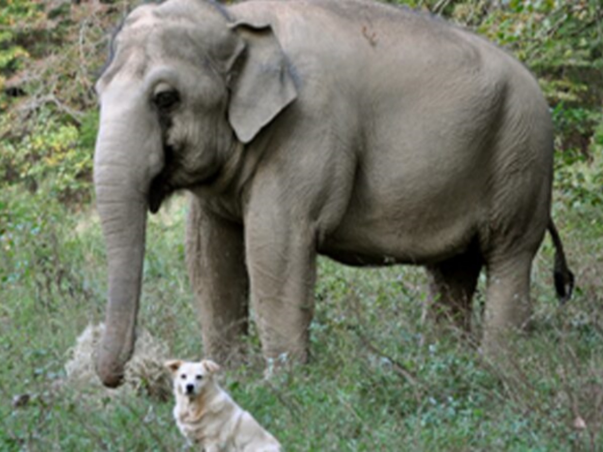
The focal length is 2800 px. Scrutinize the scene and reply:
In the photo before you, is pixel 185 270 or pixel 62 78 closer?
pixel 185 270

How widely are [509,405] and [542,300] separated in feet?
25.3

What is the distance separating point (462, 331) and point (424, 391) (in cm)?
45

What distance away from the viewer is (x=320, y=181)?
15859 millimetres

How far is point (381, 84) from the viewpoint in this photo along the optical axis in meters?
16.6

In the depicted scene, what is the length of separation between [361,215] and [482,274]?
7082 mm

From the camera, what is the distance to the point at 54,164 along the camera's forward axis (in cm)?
4332

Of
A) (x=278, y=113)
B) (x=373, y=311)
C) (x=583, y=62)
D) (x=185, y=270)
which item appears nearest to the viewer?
(x=278, y=113)

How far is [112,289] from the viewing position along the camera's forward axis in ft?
47.4

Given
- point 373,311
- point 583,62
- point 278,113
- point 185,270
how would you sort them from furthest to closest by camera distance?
point 583,62, point 185,270, point 373,311, point 278,113

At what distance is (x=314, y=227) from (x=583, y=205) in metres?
13.1

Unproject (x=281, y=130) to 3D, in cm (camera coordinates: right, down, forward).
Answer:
(-11, -54, 1589)

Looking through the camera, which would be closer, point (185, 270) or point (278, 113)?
point (278, 113)

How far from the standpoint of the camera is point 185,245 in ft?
58.1

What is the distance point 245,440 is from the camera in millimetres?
11977

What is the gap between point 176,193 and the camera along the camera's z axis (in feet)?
53.5

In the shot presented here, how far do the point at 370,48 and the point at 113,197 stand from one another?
8.28ft

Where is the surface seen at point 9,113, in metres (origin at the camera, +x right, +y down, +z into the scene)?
(-4.21, -1.62, 40.35)

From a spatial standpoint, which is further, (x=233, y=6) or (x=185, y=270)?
(x=185, y=270)

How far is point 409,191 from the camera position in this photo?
1687 centimetres

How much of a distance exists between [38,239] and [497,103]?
6.29 m

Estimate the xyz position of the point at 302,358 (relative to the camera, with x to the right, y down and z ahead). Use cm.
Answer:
(0, 75, 1591)

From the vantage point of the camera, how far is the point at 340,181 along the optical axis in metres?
16.0
